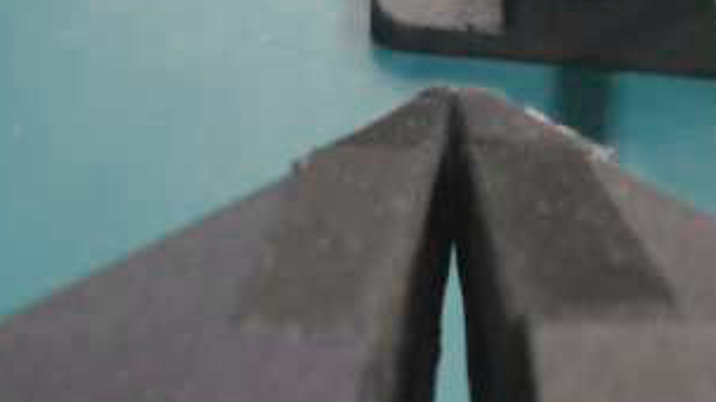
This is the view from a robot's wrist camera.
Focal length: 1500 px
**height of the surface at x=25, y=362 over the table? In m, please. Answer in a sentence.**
Measured up from the table, the surface at x=25, y=362 is at 0.216 m.

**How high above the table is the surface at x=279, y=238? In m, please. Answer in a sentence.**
Measured up from the table, the surface at x=279, y=238 is at 0.208 m.

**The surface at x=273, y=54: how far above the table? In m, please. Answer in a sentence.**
Measured up from the table, the surface at x=273, y=54 is at 0.000 m.

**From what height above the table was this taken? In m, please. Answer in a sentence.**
The camera is 0.280 m above the table.

